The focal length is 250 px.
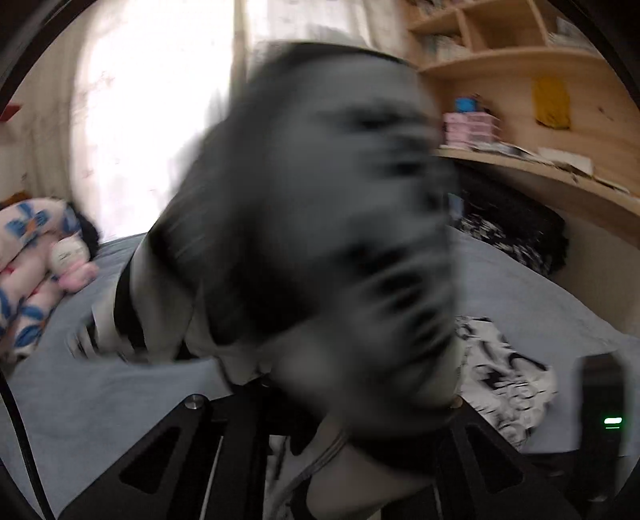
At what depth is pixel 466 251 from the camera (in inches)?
21.97

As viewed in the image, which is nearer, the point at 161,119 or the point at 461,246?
the point at 461,246

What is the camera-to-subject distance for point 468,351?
0.29 m

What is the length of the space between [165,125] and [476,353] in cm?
138.1

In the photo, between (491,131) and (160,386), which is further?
(491,131)

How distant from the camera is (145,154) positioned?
34.32 inches

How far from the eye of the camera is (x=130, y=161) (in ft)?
2.80

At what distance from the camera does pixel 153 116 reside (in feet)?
2.64

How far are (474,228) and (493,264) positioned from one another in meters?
0.46

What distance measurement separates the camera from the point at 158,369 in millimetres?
308

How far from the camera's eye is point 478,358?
10.96 inches

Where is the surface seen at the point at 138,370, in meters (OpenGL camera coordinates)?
(-0.299, -0.164, -0.297)

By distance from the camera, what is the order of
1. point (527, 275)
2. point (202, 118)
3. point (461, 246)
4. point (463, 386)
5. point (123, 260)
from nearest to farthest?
1. point (463, 386)
2. point (527, 275)
3. point (461, 246)
4. point (123, 260)
5. point (202, 118)

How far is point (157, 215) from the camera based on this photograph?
3.305ft

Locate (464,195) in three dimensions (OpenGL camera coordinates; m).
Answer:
(0.627, 0.325, -0.901)

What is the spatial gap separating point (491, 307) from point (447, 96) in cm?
126.6

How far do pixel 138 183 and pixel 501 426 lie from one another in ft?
4.78

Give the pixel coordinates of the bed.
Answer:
(120, 393)
